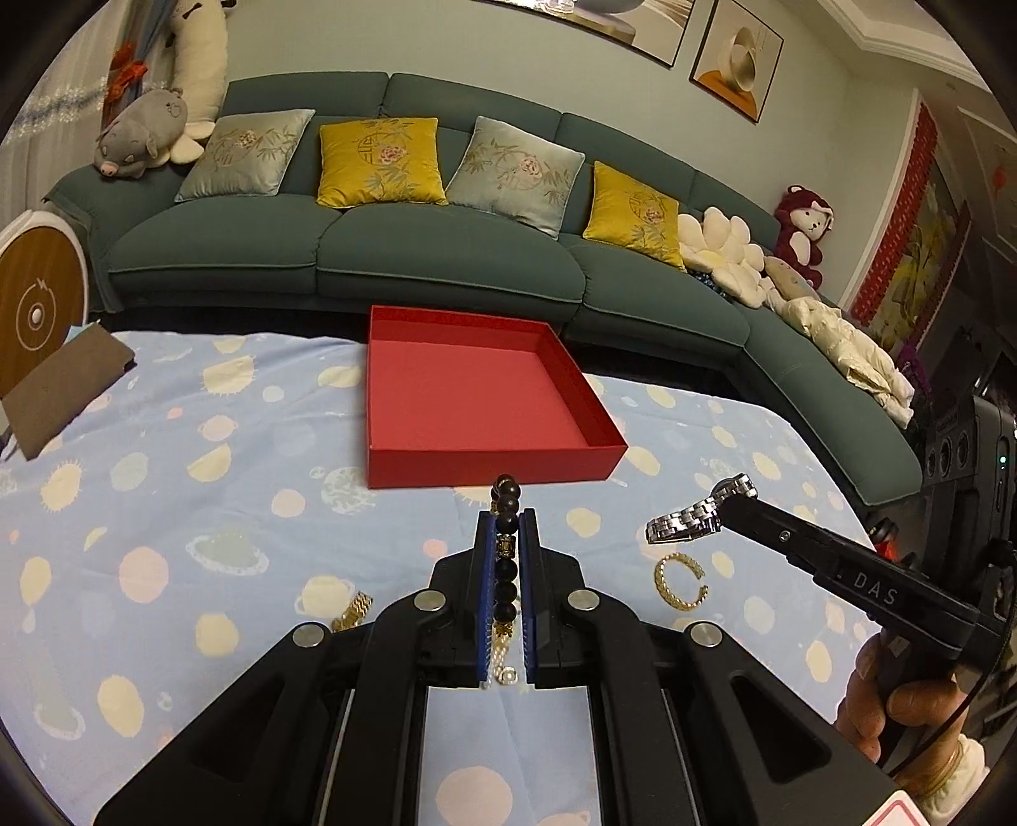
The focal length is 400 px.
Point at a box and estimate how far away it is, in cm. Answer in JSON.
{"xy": [471, 399], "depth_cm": 44.2}
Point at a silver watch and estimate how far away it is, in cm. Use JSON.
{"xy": [683, 526], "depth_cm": 18.1}
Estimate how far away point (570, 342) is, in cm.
119.8
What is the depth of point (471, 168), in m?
1.131
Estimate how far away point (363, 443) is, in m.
0.349
